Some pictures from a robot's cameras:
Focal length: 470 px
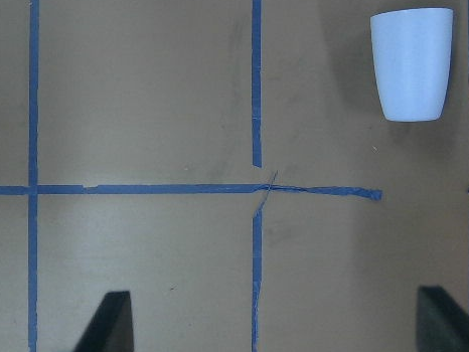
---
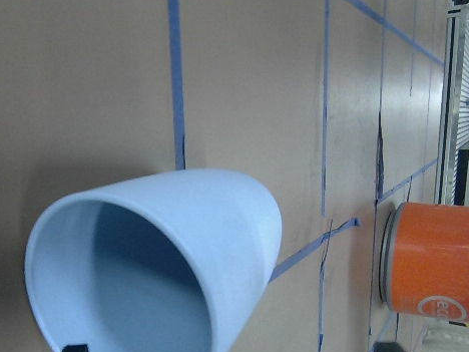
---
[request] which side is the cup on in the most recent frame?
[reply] left
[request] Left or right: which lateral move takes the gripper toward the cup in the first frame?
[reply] right
